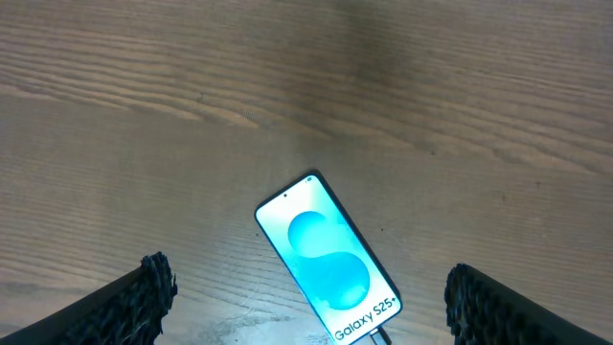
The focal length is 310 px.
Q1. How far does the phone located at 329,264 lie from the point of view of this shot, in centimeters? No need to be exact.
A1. 30 cm.

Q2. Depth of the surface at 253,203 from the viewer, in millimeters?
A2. 313 mm.

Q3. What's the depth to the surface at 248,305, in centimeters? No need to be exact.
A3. 30 cm.

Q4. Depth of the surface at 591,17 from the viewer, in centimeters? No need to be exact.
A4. 33 cm.

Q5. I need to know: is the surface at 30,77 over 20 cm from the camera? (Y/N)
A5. Y.

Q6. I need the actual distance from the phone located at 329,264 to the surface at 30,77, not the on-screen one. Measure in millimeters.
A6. 373 mm.

